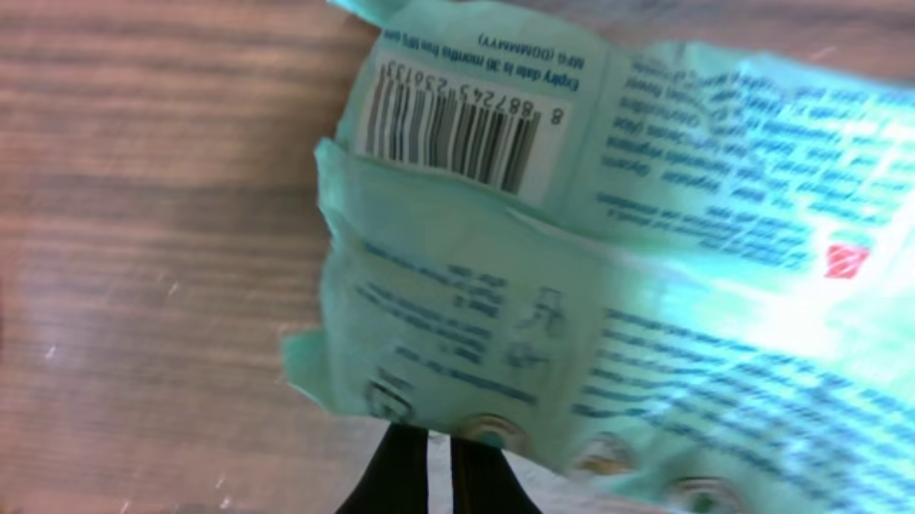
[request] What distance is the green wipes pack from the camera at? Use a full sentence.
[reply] Measured from the camera, the green wipes pack is 8.1 cm away.
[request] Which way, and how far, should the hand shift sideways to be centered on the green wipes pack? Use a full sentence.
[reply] To line the gripper up with the green wipes pack, it needs to move 2.9 cm to the right.
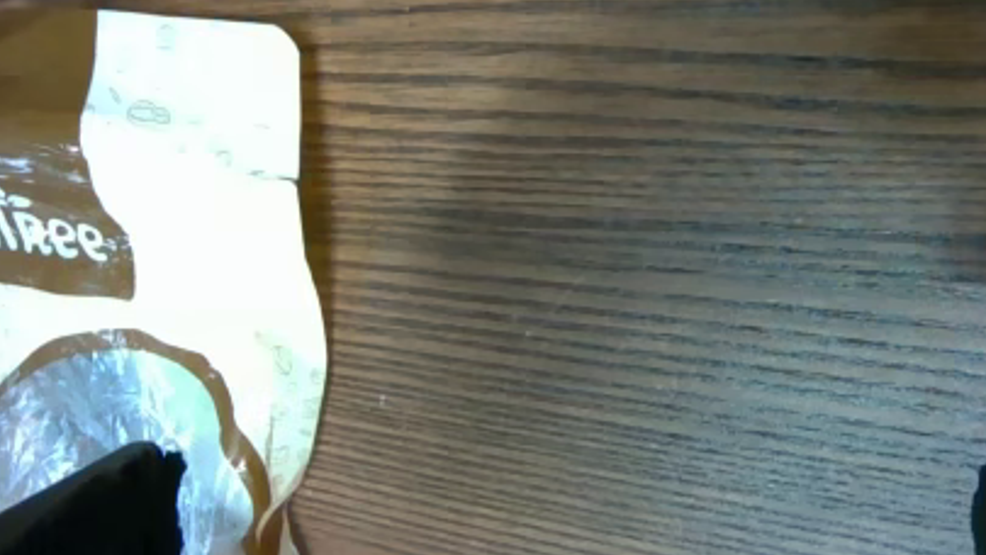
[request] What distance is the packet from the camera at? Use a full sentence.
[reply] Measured from the camera, the packet is 17.7 cm away.
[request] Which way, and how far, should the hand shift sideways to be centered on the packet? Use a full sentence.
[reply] To line the gripper up with the packet, it needs to move 11.8 cm to the left.
